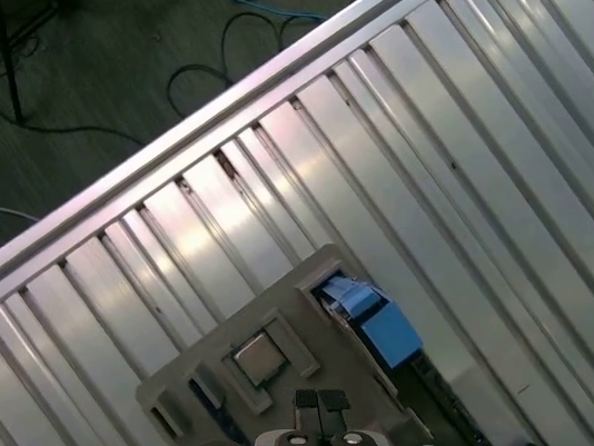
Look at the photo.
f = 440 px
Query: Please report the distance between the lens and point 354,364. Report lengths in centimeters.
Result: 36.1 centimeters
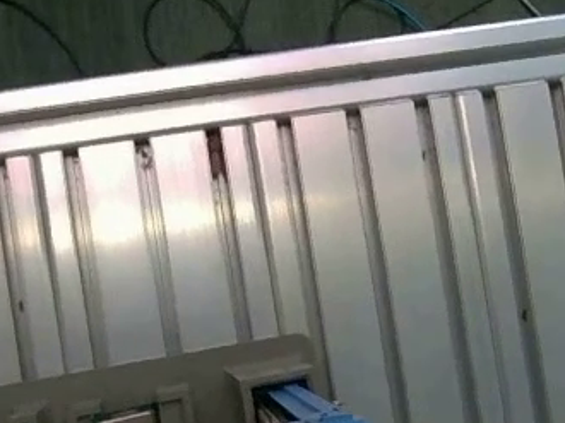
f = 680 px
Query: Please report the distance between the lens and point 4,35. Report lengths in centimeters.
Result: 120.1 centimeters
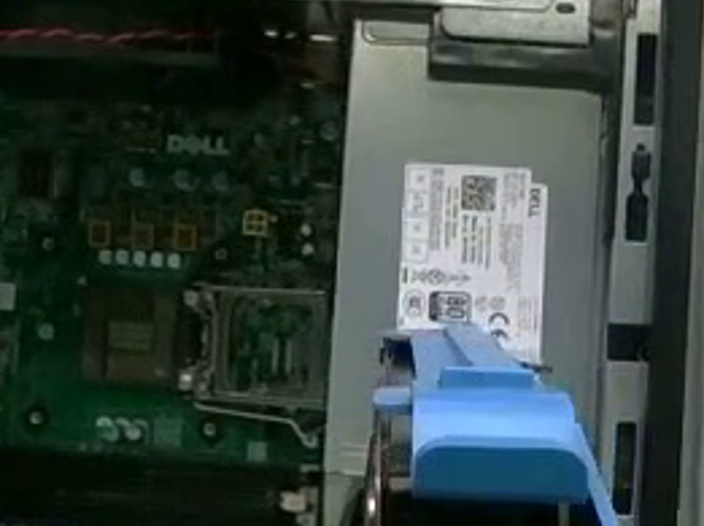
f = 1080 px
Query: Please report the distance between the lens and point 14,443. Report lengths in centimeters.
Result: 46.6 centimeters
